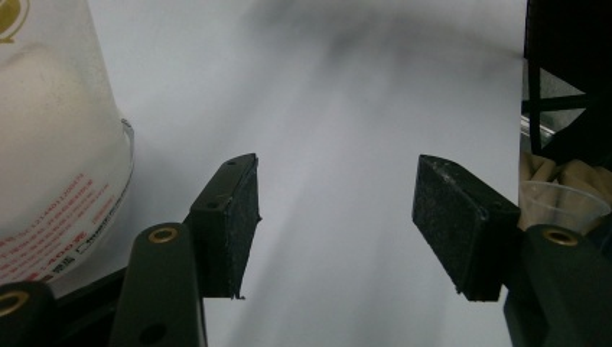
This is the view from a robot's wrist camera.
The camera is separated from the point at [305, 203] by 20.0 centimeters.
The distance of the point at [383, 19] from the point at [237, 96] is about 16.9 centimeters.
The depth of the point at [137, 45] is 21.9 centimeters.
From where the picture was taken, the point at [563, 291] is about 5.4 centimeters away.
